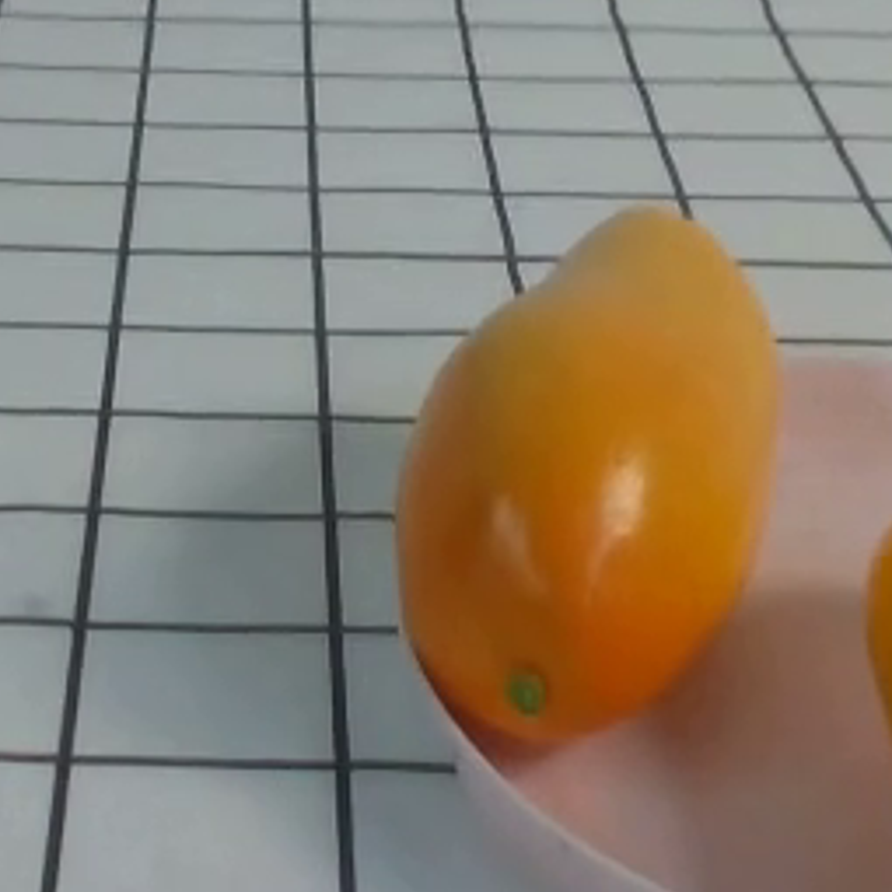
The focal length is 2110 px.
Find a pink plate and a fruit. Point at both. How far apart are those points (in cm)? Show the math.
Pink plate: at (736, 823), depth ≈ 35.0 cm
Fruit: at (585, 473), depth ≈ 32.8 cm
Difference across the image ≈ 6.3 cm
Depth difference = 35.0 - 32.8 = 2.2 cm
Total distance = sqrt(difference across the image^2 + depth difference^2) = sqrt(6.3^2 + 2.2^2) = 6.7 cm
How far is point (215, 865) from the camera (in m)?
0.345
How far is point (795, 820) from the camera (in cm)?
35.1
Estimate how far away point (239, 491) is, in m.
0.438
